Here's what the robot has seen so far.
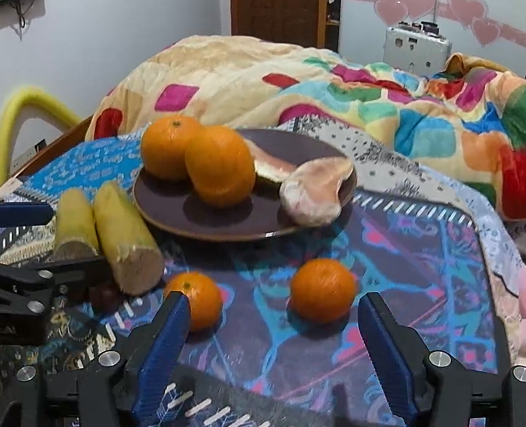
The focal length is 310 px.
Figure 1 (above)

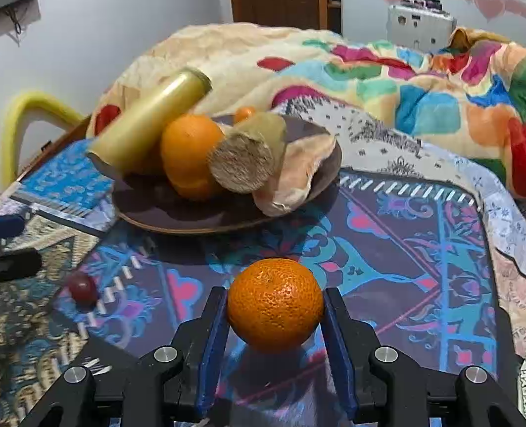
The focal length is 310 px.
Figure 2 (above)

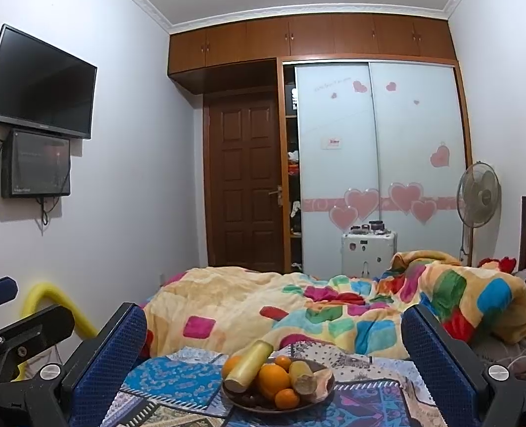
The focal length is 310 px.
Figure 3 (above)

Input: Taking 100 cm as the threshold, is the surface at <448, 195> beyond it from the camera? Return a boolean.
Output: True
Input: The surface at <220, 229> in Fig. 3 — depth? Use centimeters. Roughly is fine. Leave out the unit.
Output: 313
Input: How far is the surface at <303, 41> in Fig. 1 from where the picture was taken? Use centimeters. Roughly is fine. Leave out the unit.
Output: 231
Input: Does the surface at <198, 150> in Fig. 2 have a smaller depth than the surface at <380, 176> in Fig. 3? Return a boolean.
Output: True
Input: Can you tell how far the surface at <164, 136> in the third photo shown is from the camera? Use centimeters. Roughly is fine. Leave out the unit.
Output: 250
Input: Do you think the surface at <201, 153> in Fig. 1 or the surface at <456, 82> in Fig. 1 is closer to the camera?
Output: surface at <201, 153> in Fig. 1
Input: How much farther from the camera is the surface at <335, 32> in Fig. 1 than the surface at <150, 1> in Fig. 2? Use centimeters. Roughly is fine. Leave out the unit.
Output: 23
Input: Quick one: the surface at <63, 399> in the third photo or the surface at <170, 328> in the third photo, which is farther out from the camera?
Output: surface at <170, 328> in the third photo
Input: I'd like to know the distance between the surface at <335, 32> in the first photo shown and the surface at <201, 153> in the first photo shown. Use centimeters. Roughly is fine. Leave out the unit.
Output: 200
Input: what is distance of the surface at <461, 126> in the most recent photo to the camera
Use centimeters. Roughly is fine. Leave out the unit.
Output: 204
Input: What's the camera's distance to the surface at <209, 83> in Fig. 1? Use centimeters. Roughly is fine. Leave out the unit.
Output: 62
